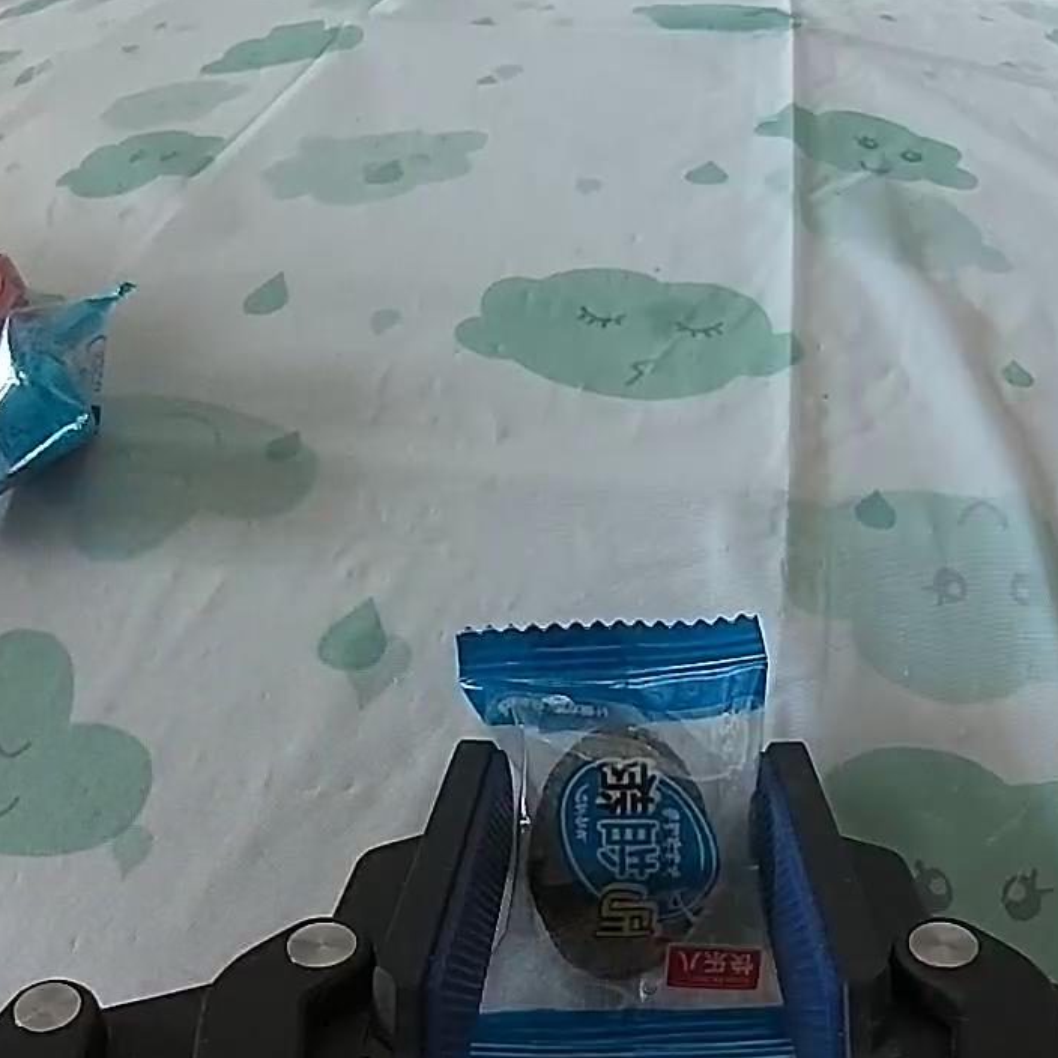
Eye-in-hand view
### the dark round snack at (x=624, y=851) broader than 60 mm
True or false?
False

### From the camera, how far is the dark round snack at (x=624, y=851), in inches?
4.1 in

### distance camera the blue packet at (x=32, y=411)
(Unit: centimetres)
15.6 cm

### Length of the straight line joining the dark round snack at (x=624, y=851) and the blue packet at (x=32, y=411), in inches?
5.6 in

